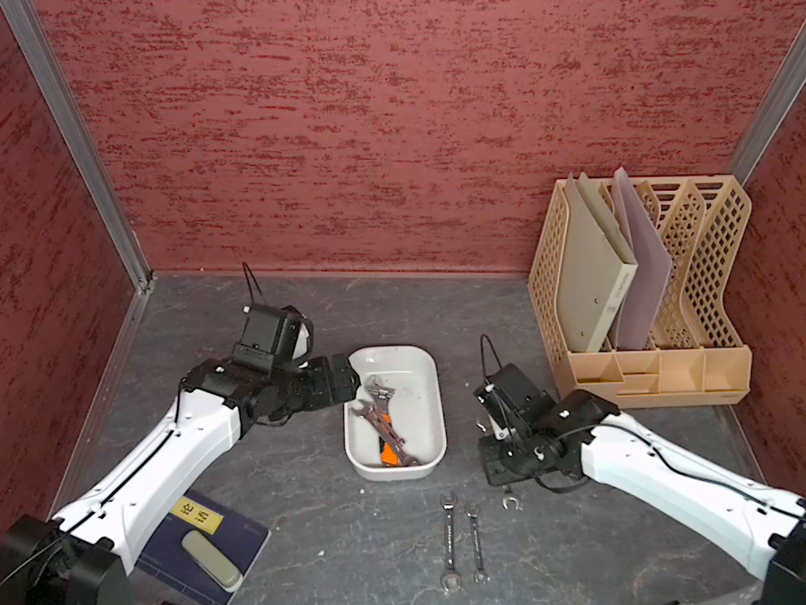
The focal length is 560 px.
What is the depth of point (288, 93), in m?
0.940
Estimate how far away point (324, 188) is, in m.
1.091
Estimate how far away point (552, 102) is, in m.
0.953
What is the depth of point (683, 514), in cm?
50.4
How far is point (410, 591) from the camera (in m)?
0.825
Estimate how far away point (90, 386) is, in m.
1.087
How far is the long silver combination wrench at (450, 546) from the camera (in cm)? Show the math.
Opposite edges: (450, 499), (450, 594)
Physical size: about 14.1 cm
Size in the image = 594 - 499 = 95 px
Depth = focal length * physical size / size in the image = 560 * 14.1 / 95 = 83.1 cm
